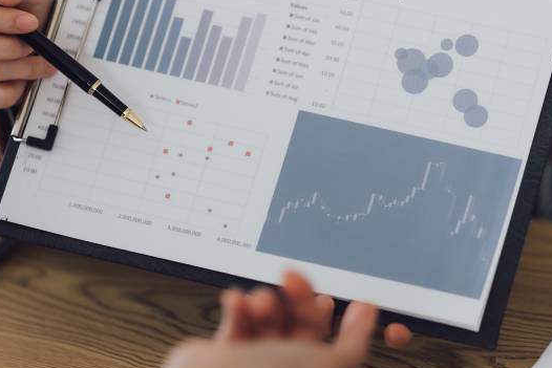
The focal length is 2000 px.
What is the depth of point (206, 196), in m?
1.175
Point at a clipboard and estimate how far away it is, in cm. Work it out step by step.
Position in the image: (207, 275)
Edges: (26, 99), (545, 159)
Size in the image = sqrt((545 - 26)^2 + (159 - 99)^2) = 522 px
Real size: about 29.9 cm
Depth = focal length * real size / size in the image = 2000 * 29.9 / 522 = 114.6 cm
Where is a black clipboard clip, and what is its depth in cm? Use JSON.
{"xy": [51, 35], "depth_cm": 120.2}
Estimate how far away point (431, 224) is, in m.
1.139
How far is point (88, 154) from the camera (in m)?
1.195
